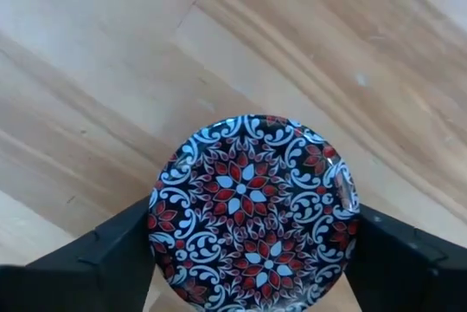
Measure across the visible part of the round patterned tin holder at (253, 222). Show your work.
True size ≈ 6.2 cm
Edge pixels: (150, 212), (356, 214)
Size in the image = √((356 - 150)² + (214 - 212)²) = 206 px
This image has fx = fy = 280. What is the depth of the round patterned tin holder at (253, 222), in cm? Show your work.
Distance = focal length × true size / size in the image = 280 × 6.2 / 206 = 8.4 cm
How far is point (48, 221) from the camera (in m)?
0.116
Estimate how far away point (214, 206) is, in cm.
8.1
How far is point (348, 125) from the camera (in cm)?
11.7
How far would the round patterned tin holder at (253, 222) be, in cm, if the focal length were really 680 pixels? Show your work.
Distance = focal length × true size / size in the image = 680 × 6.2 / 206 = 20.5 cm
